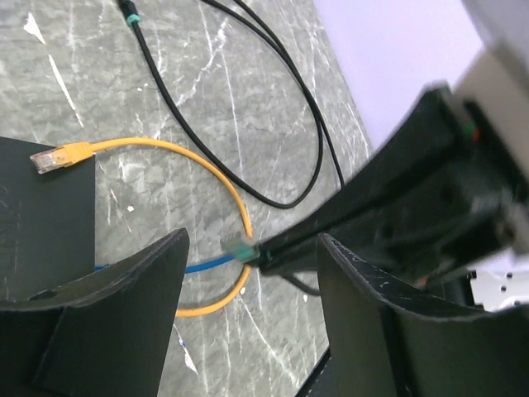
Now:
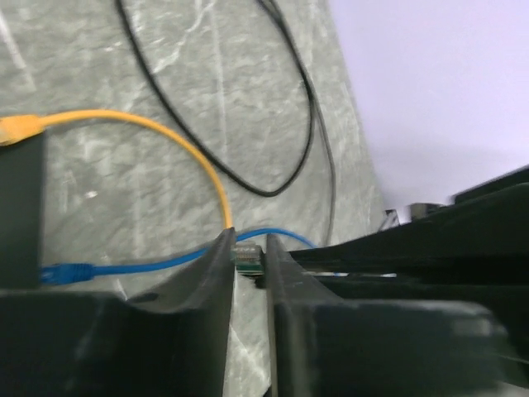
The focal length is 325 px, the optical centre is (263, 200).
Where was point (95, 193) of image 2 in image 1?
[133, 208]
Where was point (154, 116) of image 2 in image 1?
[179, 141]
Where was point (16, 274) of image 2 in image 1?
[77, 270]
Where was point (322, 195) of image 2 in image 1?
hidden
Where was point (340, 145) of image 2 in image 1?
[350, 160]
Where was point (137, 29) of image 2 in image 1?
[161, 71]
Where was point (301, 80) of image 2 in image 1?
[306, 104]
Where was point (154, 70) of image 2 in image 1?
[177, 104]
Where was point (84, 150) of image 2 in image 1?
[123, 172]
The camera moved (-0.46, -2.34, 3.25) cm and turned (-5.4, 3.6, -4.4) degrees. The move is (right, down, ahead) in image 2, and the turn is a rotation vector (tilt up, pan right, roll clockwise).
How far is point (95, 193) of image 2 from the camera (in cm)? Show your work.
Same point in image 1: (133, 208)
Lens distortion: small
With the camera's turn undone = (133, 208) rotated by (5.4, -3.6, 4.4) degrees = (109, 166)
Parallax in y = 166 - 193 = -27 px
Pixels from centre = 166 - 200 = -34 px
Depth = (focal length * move down - pixels from centre * move ahead) / parallax = (325 * (-2.34) - (-34) * 3.25) / (-27) = (-760.5 - (-110.5)) / (-27) = -650 / (-27) = 24.1 cm
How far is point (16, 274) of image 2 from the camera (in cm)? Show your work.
Same point in image 1: (77, 270)
Lens distortion: small
With the camera's turn undone = (77, 270) rotated by (5.4, -3.6, 4.4) degrees = (48, 225)
Parallax in y = 225 - 274 = -49 px
Pixels from centre = 225 - 200 = 25 px
Depth = (focal length * move down - pixels from centre * move ahead) / parallax = (325 * (-2.34) - 25 * 3.25) / (-49) = (-760.5 - 81.25) / (-49) = -841.75 / (-49) = 17.2 cm
